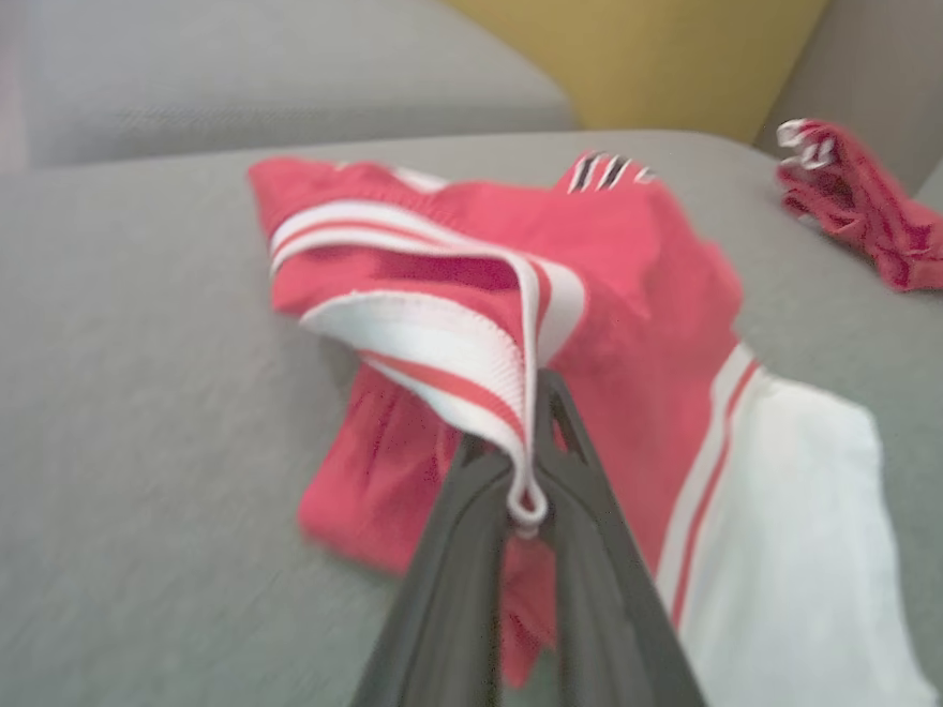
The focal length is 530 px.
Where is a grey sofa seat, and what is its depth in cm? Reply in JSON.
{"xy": [239, 41], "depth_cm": 49.0}
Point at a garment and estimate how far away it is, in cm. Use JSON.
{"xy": [844, 194], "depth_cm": 36.7}
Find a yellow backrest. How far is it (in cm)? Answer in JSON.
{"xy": [658, 19], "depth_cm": 60.3}
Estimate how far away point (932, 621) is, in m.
0.19
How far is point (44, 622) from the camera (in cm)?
11.6
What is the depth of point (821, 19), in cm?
71.0
